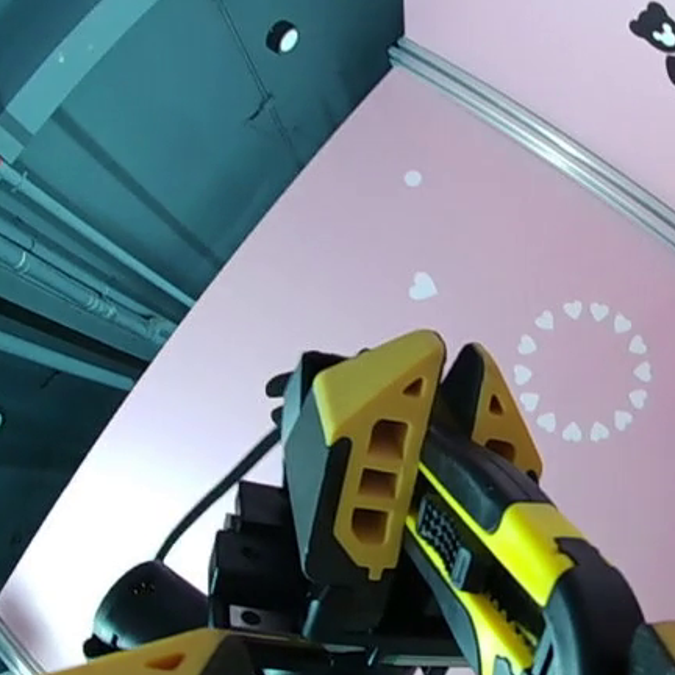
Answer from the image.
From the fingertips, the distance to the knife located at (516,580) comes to 4 cm.
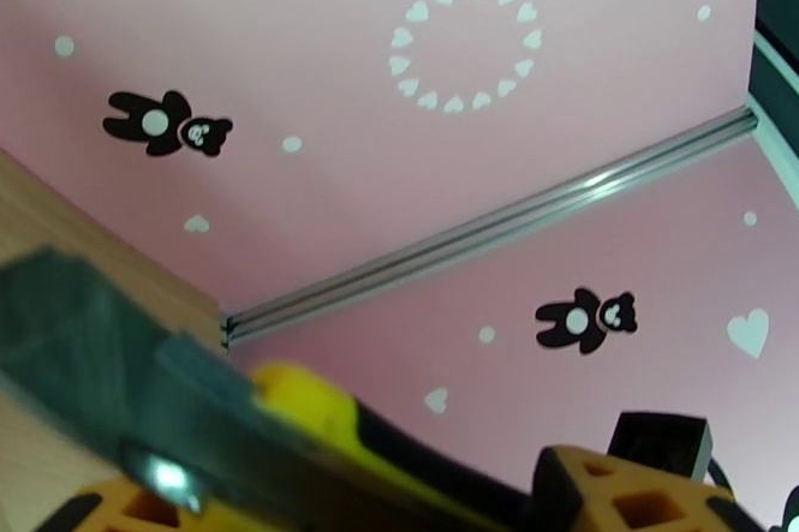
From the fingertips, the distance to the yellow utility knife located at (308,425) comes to 5 cm.
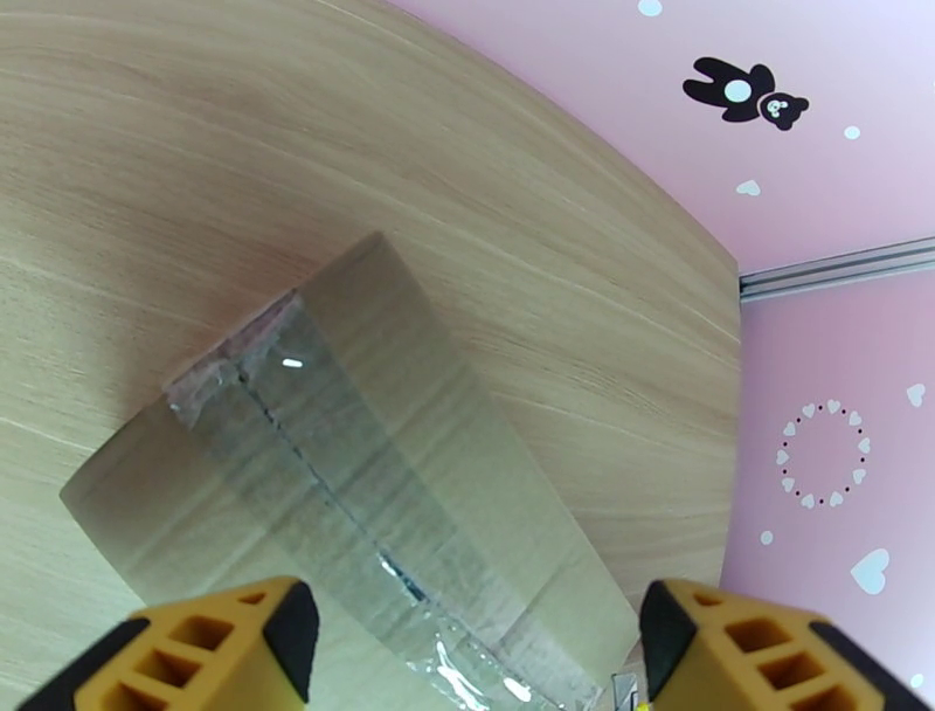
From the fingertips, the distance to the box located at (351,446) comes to 7 cm.
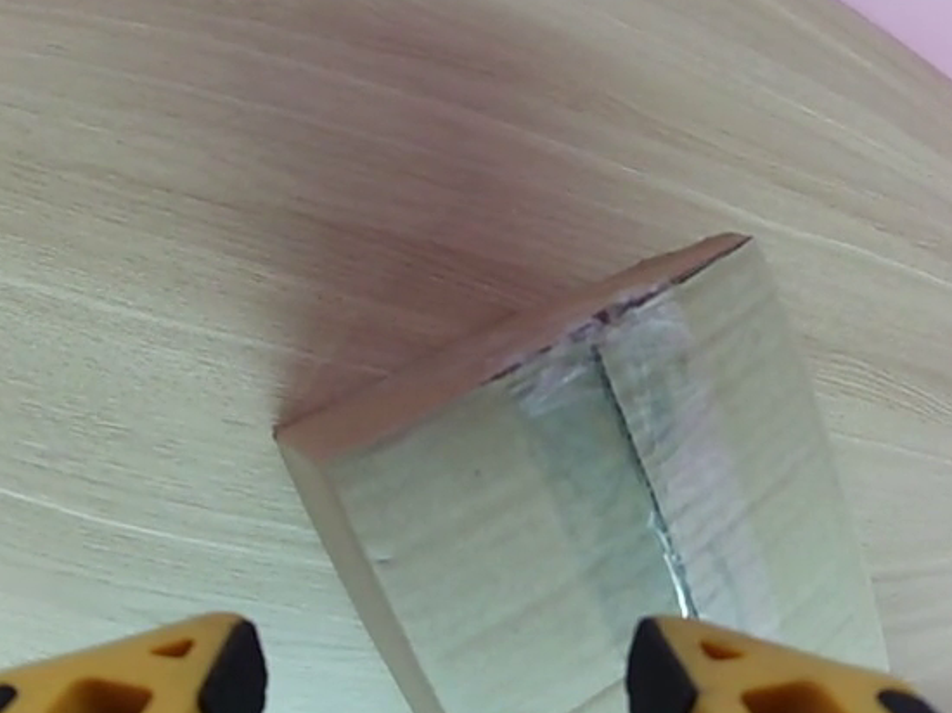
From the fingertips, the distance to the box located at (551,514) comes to 7 cm.
